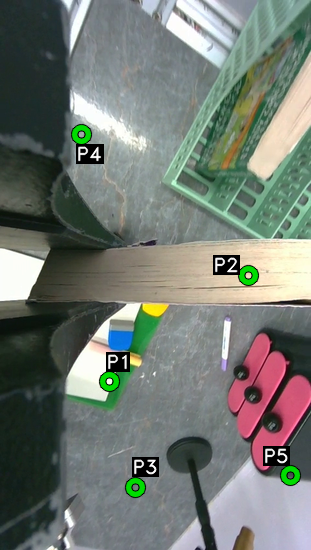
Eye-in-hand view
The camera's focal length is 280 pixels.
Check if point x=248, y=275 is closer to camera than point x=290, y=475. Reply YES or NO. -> YES.
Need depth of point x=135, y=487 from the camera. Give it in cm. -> 69.4 centimeters.
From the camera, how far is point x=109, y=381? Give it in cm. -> 53.4 centimeters.
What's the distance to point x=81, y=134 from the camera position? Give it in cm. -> 39.7 centimeters.
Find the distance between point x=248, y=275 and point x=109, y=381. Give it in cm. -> 48.6 centimeters.
